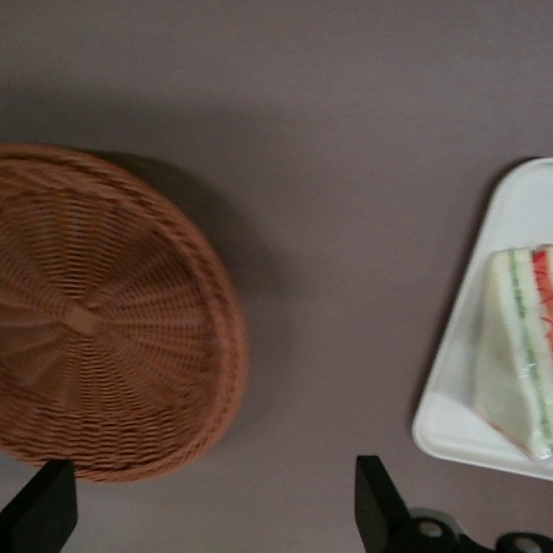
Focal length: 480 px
In the gripper's forward direction, the gap from the tips to the sandwich measures 18.5 cm.
The left/right gap between the gripper fingers and the round reddish-brown woven basket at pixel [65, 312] measures 16.8 cm left.
The left-right offset of the sandwich with respect to the end effector is 20.1 cm right.
From the hand camera's perspective, the round reddish-brown woven basket is offset from the gripper centerline by 0.4 cm up.
Looking down the gripper's axis, the fingertips are behind the round reddish-brown woven basket by 25.2 cm.
